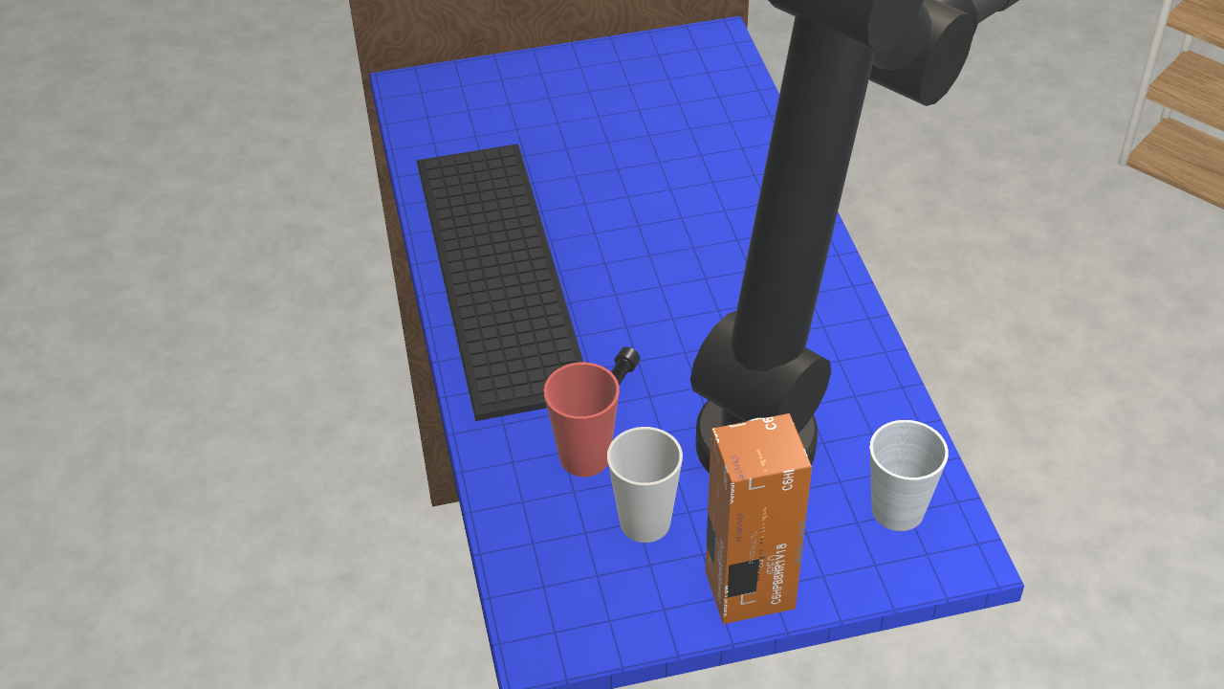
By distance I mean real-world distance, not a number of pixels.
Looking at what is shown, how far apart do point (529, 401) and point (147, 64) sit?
2370 mm

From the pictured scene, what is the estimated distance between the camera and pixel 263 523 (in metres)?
2.812

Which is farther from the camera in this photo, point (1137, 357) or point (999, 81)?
point (999, 81)

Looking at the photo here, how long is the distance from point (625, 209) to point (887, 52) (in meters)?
0.540

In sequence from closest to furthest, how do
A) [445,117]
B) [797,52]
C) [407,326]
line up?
1. [797,52]
2. [445,117]
3. [407,326]

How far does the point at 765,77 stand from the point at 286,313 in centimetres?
138.3

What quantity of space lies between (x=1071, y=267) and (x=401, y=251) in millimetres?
1498

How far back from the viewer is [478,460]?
1.679 m

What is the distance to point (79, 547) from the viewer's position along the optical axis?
9.132 feet

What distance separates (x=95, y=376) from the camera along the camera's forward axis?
3.062 meters

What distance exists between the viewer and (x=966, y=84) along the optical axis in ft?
11.919

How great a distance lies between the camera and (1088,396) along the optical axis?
2981mm

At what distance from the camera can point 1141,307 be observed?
123.52 inches

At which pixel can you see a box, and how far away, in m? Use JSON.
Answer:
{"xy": [755, 517], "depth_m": 1.419}

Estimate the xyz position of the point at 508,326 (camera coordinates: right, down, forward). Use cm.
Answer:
(-11.6, -2.0, 178.9)

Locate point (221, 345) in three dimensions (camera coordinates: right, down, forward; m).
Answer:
(-0.763, 0.003, 3.111)

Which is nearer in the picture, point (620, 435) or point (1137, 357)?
point (620, 435)

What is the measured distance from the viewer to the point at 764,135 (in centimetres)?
203.8
